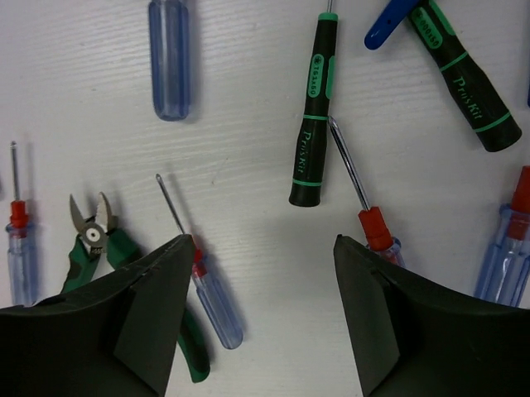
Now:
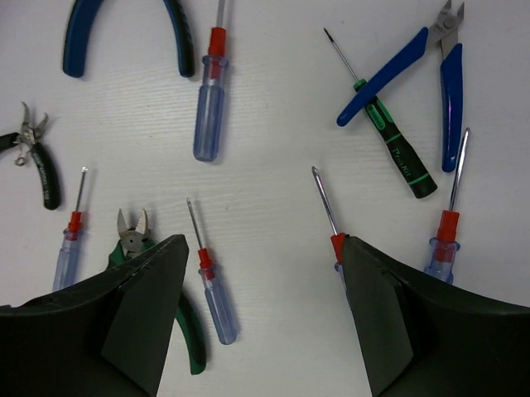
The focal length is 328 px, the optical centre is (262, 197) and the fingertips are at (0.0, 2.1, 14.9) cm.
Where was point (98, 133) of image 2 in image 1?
[20, 91]
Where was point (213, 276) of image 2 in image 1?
[205, 272]
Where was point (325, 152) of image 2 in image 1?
[347, 92]
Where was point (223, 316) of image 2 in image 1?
[223, 316]
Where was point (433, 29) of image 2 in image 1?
out of view
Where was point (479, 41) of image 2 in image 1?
out of view
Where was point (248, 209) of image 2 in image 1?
[242, 182]
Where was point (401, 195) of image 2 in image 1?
[461, 148]
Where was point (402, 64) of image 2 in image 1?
out of view
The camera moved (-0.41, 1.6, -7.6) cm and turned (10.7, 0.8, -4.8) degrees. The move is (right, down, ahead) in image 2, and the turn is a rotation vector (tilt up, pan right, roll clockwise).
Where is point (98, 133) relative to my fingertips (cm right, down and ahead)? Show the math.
In image 1: (20, 91)
Lens distortion: small
Without the rotation = (20, 91) rotated by (-10.7, -0.8, 4.8) degrees = (31, 136)
Shift in x = 31 - 98 = -67 px
Pixels from centre = 31 - 262 = -231 px
Depth = (focal length × move right - pixels from centre × move ahead) / shift = (328 × (-0.41) - (-231) × (-7.6)) / (-67) = (-134.48 - 1755.6) / (-67) = -1890.08 / (-67) = 28.2 cm
Right of the camera ≈ -14.3 cm
Down from the camera ≈ -5.5 cm
Offset = (right, down, depth) - fingertips = (-14.3, -5.5, 28.2) - (0.0, 2.1, 14.9) = (-14.3, -7.6, 13.3) cm
Between the fingers? no
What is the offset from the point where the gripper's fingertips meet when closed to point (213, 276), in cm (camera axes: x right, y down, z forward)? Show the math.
In image 1: (205, 272)
Lens distortion: small
Without the rotation = (205, 272) rotated by (-10.7, -0.8, 4.8) degrees = (187, 335)
Shift in y = 335 - 276 = 59 px
Pixels from centre = 335 - 197 = 138 px
Depth = (focal length × move down - pixels from centre × move ahead) / shift = (328 × 1.6 - 138 × (-7.6)) / 59 = (524.8 - (-1048.8)) / 59 = 1573.6 / 59 = 26.7 cm
Right of the camera = (x - centre x) × depth / focal length = (213 - 262) × 26.7 / 328 = -4.0 cm
Down from the camera = (y - centre y) × depth / focal length = (276 - 197) × 26.7 / 328 = 6.4 cm
Offset = (right, down, depth) - fingertips = (-4.0, 6.4, 26.7) - (0.0, 2.1, 14.9) = (-4.0, 4.3, 11.8) cm
Between the fingers? no
